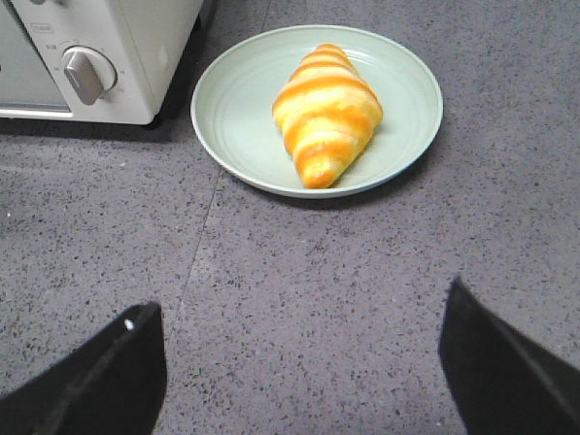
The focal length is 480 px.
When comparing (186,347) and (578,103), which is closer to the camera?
(186,347)

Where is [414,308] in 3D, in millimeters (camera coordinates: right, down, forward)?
(77, 56, 299)

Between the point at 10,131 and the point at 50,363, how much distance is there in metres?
0.22

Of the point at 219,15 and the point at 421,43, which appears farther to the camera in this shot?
the point at 219,15

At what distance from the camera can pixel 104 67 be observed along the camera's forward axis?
31.9 centimetres

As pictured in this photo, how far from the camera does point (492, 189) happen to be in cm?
35.0

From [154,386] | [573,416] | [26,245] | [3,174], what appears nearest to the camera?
[573,416]

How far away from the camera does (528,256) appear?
12.47 inches

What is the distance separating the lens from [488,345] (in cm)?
9.1

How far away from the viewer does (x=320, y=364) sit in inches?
11.04

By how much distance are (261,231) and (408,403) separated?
5.65 inches

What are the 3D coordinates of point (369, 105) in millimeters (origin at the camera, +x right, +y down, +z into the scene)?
(58, -82, 349)

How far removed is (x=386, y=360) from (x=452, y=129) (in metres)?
0.20

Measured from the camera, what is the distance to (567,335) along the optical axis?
0.28 metres

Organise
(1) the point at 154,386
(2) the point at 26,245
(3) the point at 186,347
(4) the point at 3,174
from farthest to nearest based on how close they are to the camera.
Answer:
(4) the point at 3,174
(2) the point at 26,245
(3) the point at 186,347
(1) the point at 154,386

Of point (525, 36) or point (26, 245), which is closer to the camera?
point (26, 245)

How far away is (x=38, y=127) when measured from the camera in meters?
0.41

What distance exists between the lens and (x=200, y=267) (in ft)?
1.06

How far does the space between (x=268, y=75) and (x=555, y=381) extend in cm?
38.5

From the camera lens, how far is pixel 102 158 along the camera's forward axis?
38.4 cm

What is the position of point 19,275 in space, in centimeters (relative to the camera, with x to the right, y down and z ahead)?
(-18.0, 3.8, 32.4)

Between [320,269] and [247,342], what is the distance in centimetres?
6.7

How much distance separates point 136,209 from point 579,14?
0.46 metres
